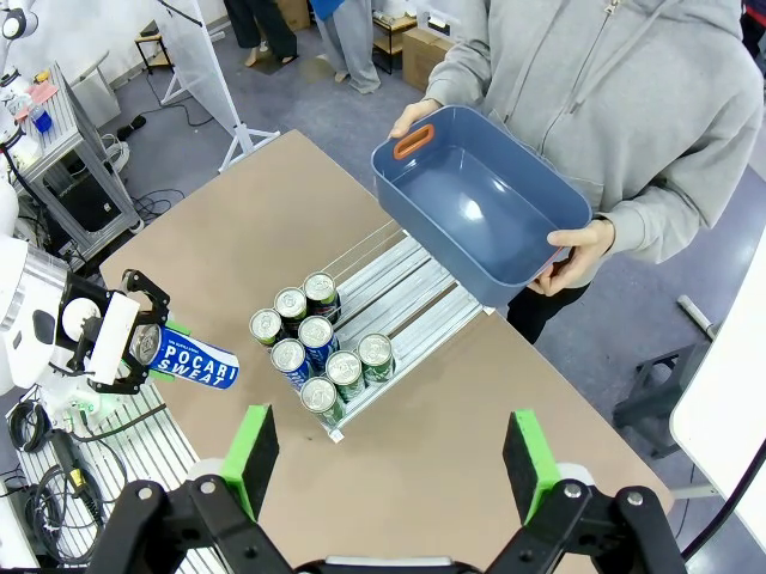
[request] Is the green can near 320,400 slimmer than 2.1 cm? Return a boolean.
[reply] False
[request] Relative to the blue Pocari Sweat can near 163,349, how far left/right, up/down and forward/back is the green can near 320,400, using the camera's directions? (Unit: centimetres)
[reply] Right by 15.2 cm, down by 8.7 cm and forward by 16.3 cm
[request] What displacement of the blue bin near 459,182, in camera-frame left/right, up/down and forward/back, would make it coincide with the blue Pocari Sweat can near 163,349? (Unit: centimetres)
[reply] Left by 36.2 cm, down by 24.1 cm and back by 23.8 cm
